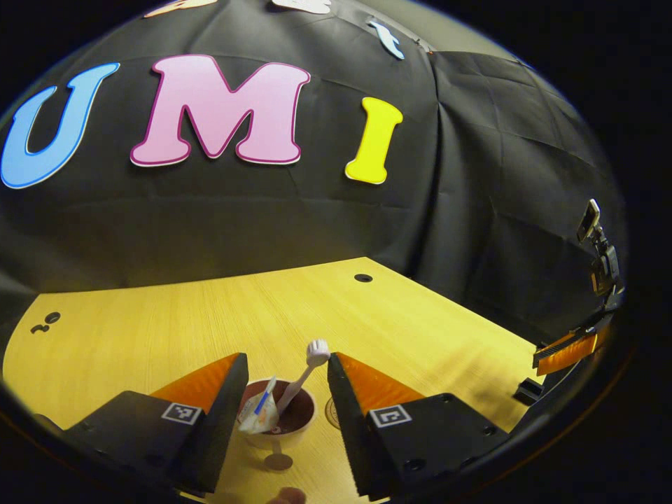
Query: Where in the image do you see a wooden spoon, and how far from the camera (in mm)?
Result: not in view
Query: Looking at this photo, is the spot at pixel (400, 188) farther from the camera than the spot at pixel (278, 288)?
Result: yes
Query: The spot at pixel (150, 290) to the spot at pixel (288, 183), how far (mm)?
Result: 436
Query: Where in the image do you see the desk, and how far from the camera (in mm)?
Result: (138, 336), 246mm
